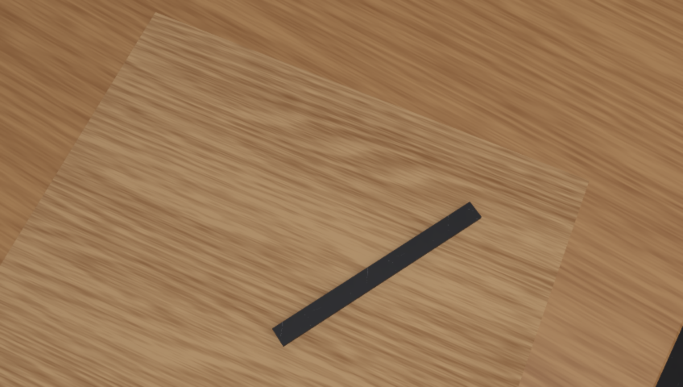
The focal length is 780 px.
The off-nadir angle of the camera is 21 deg.
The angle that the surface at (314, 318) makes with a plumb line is 89 deg.
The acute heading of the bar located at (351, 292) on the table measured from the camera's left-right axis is 33 deg.
